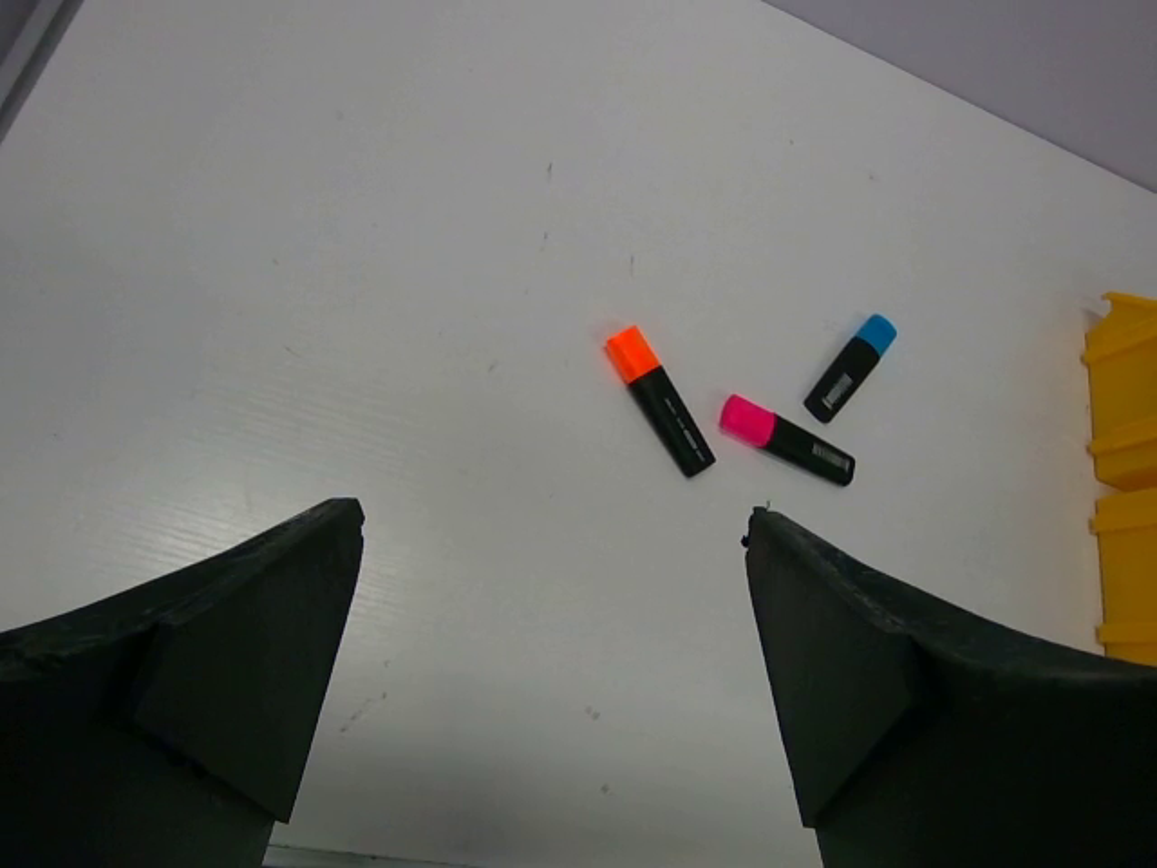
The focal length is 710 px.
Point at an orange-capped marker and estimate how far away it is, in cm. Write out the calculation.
Location: (637, 362)
Endpoints: (619, 335), (702, 469)
Span in the image = sqrt((702 - 619)^2 + (469 - 335)^2) = 158 px
Actual span ≈ 10.1 cm
Distance = focal length * actual span / span in the image = 710 * 10.1 / 158 = 45.4 cm
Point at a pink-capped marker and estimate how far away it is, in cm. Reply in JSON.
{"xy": [745, 420], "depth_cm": 47.1}
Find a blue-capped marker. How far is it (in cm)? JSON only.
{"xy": [845, 375], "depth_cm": 51.4}
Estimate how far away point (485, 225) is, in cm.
46.5
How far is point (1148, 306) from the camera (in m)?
0.585
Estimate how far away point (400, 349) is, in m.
0.421
